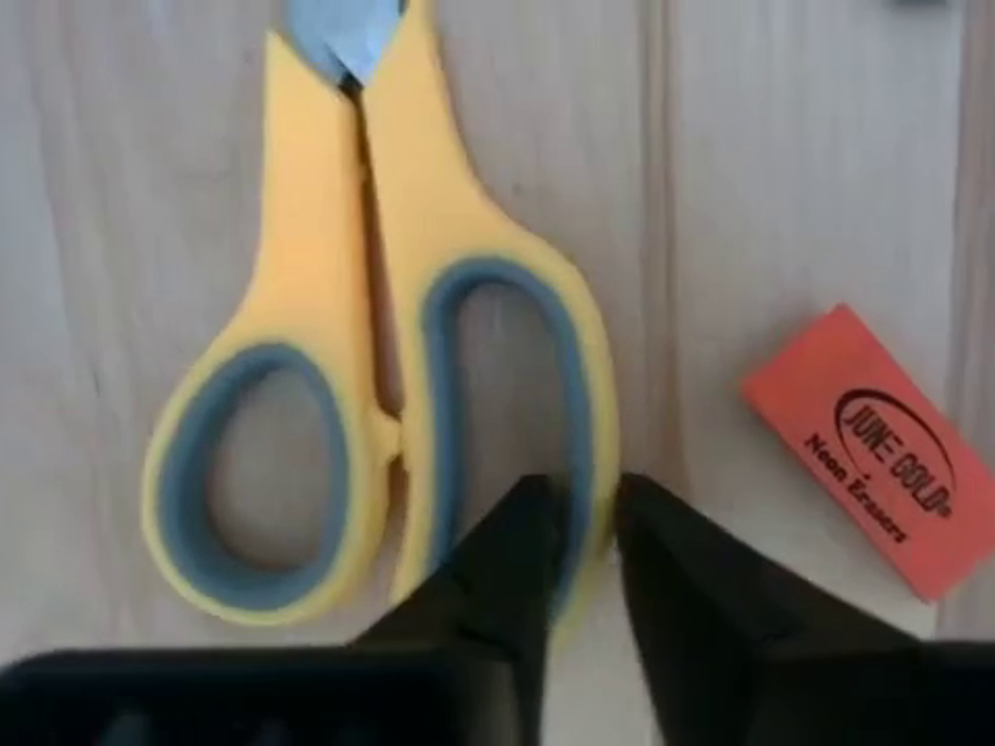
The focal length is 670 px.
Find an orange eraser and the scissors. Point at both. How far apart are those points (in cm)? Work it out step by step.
Orange eraser: pixel (886, 454), depth ≈ 9.9 cm
Scissors: pixel (365, 148), depth ≈ 9.9 cm
Gap in the image plane ≈ 9.0 cm
Depth gap = 9.9 - 9.9 = 0.0 cm
Straight-line distance = sqrt(gap in the image plane^2 + depth gap^2) = sqrt(9.0^2 + 0.0^2) = 9.0 cm
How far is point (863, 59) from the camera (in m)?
0.098
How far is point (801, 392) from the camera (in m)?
0.098
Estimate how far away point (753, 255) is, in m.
0.103
